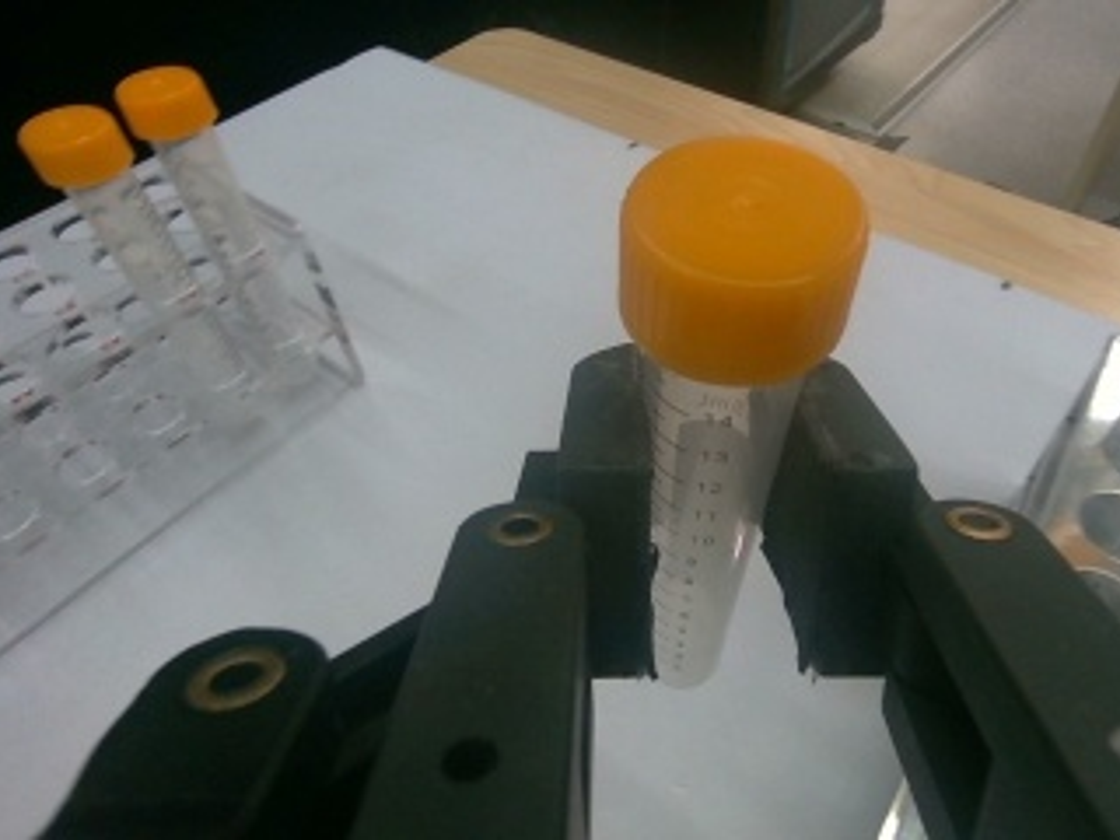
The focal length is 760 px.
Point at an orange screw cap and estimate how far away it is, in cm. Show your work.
Pixel: (740, 211)
Edges: (743, 138), (743, 383)
Span in pixels = 383 - 138 = 245 px
True span ≈ 2.0 cm
Distance = focal length * true span / span in pixels = 760 * 2.0 / 245 = 6.2 cm
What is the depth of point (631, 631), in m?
0.080
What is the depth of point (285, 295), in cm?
25.3
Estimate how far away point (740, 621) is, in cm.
23.1
